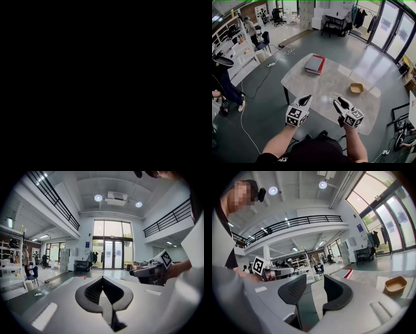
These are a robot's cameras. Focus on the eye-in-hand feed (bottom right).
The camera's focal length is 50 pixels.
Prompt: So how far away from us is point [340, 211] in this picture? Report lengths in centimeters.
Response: 292 centimeters

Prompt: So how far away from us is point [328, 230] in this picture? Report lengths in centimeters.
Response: 263 centimeters

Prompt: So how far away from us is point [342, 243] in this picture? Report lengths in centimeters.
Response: 339 centimeters

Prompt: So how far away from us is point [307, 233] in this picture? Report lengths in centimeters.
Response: 234 centimeters

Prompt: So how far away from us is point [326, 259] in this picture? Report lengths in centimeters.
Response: 564 centimeters

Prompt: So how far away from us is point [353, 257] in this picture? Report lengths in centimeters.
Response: 264 centimeters

